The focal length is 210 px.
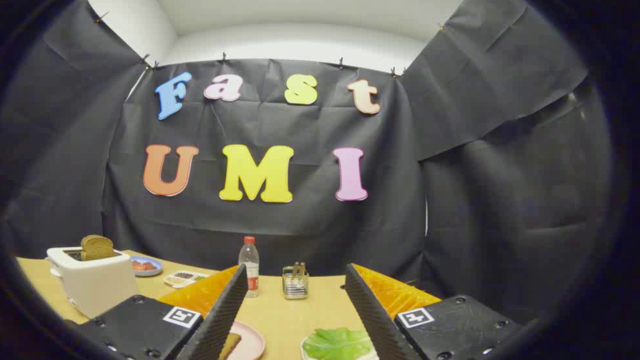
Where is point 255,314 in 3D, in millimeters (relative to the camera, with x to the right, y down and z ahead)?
(-156, 397, 406)

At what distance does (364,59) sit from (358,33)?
0.514m

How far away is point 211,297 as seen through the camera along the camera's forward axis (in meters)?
0.086

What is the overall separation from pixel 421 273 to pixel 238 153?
1.233 meters

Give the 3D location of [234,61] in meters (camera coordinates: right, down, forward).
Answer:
(-0.551, -0.901, 1.083)

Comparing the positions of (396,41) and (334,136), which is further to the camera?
(396,41)

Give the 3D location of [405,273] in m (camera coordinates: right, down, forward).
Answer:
(0.479, 0.592, 0.968)

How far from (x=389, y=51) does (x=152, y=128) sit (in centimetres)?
200.4

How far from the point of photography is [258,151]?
1.002 meters

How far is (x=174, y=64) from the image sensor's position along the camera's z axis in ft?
3.124

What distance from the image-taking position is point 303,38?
1.424 m

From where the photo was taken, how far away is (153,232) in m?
0.746

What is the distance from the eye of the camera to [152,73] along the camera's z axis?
87.3cm

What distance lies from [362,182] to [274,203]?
1.514 feet

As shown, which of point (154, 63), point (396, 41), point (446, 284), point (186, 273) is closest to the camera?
point (186, 273)

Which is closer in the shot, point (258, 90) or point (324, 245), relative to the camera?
point (324, 245)

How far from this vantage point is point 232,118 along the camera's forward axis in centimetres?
100.5

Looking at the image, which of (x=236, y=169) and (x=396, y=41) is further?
(x=396, y=41)

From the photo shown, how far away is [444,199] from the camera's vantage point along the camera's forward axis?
91.4cm

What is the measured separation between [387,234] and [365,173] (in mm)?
385

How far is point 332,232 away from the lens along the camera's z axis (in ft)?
3.250

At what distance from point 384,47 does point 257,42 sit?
3.784 ft

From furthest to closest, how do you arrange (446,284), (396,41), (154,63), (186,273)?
(396,41)
(154,63)
(446,284)
(186,273)
